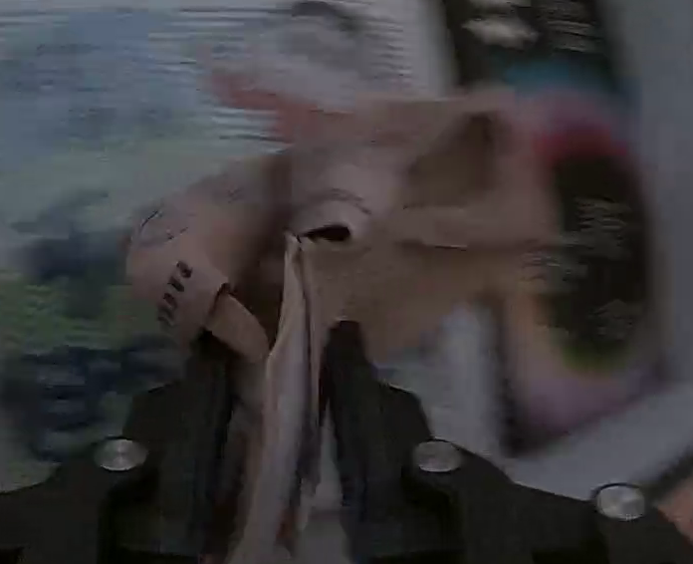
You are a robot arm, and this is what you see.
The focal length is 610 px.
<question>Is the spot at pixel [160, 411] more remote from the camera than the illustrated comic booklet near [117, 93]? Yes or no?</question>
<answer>No.</answer>
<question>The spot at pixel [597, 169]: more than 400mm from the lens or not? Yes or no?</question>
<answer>No.</answer>
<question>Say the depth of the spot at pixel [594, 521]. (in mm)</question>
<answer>Roughly 73mm.</answer>
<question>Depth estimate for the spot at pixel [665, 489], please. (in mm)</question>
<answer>Roughly 184mm.</answer>
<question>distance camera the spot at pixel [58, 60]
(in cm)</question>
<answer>Roughly 15.4cm.</answer>
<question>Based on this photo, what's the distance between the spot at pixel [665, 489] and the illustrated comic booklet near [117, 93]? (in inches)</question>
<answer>Roughly 8.7in.</answer>
